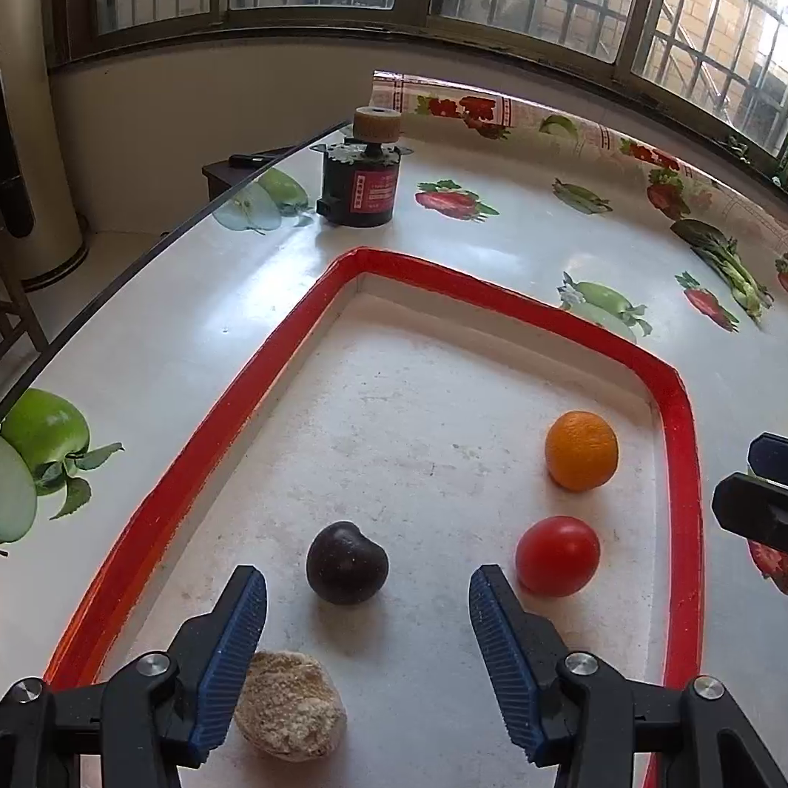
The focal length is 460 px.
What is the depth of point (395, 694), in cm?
14.1
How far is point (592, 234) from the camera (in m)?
0.36
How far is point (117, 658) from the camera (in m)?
0.13
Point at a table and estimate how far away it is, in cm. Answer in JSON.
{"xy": [152, 357], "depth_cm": 21.3}
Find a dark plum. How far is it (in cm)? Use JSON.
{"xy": [347, 561], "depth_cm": 14.5}
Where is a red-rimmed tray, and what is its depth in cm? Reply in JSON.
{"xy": [681, 445], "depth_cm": 19.4}
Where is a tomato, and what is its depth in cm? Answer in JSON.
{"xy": [557, 556], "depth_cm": 14.6}
